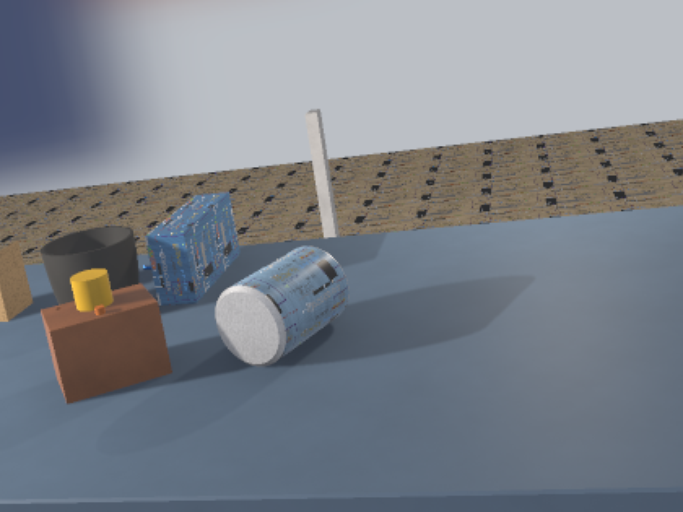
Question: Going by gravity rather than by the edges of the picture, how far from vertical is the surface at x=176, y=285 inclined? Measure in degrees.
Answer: approx. 0 deg

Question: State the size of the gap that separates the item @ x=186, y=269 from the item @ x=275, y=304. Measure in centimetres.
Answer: approx. 12.5 centimetres

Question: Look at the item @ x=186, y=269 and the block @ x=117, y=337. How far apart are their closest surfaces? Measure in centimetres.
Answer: approx. 11.5 centimetres

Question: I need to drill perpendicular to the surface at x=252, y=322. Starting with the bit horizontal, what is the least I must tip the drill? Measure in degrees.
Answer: approx. 0 deg

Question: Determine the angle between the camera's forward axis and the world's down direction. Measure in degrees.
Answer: approx. 72 deg

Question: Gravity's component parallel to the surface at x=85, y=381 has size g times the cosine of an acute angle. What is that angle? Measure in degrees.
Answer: approx. 0 deg

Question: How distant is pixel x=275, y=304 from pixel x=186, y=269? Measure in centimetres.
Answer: approx. 22.5 centimetres

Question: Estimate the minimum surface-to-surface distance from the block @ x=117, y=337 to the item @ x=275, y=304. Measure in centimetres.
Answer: approx. 4.5 centimetres

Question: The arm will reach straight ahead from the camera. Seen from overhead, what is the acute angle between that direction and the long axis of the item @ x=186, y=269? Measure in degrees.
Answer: approx. 13 deg

